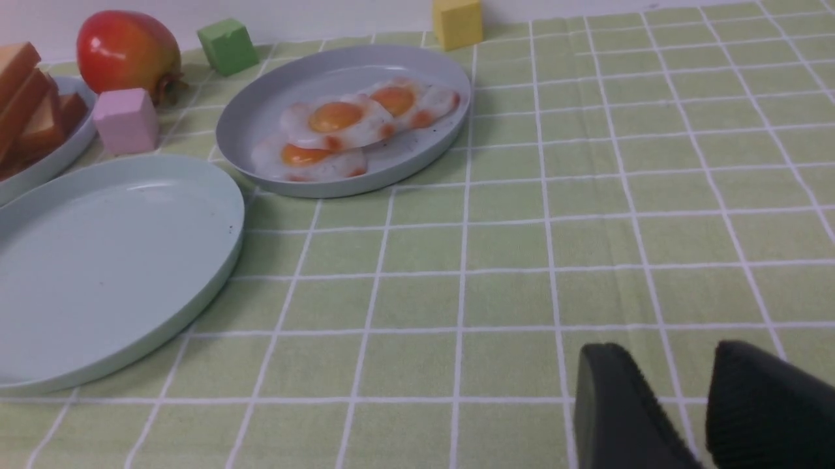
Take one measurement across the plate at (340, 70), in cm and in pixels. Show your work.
Actual size ≈ 18.3 cm
Edge pixels: (219, 148), (471, 95)
Apparent size = √((471 − 219)² + (148 − 95)²) = 258 px
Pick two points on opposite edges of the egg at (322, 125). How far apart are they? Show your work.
Actual size ≈ 7.3 cm
Edge pixels: (285, 133), (389, 112)
Apparent size = √((389 − 285)² + (133 − 112)²) = 106 px
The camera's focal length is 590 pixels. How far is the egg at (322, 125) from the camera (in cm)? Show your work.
Distance from the camera = focal length × actual size ÷ apparent size = 590 × 7.3 ÷ 106 = 40.6 cm
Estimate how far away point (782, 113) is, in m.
0.386
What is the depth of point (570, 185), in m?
0.362
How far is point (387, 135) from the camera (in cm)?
39.6
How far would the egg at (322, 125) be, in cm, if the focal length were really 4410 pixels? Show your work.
Distance from the camera = focal length × actual size ÷ apparent size = 4410 × 7.3 ÷ 106 = 303.7 cm
